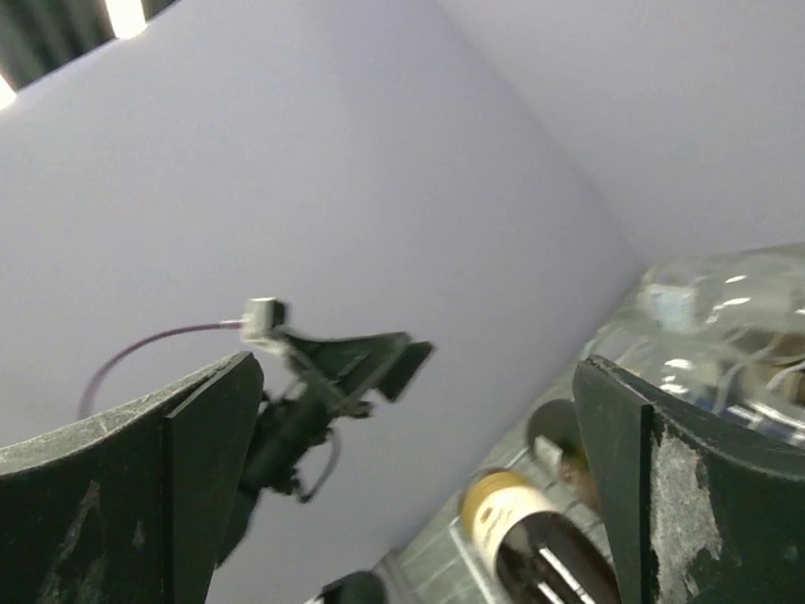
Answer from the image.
Q1. Should someone behind the camera, looking the same way, grab the wine bottle at [547, 565] with their right or left hand to avoid reaching across their body?
A. left B. right
A1. B.

Q2. If this photo were placed immediately to the right of another photo, would the wine bottle at [547, 565] be closer to the join than to this photo's outer edge?
A. no B. yes
A2. A.

